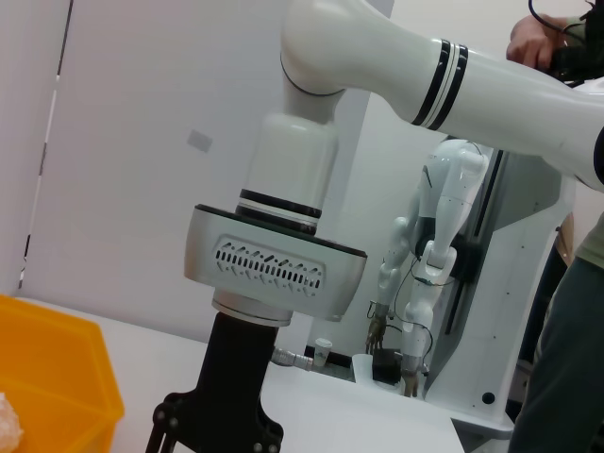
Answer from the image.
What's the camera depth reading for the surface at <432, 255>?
Approx. 1.87 meters
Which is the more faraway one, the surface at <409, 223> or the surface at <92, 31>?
The surface at <409, 223>
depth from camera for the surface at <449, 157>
Approx. 1.99 meters
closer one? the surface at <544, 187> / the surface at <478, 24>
The surface at <544, 187>
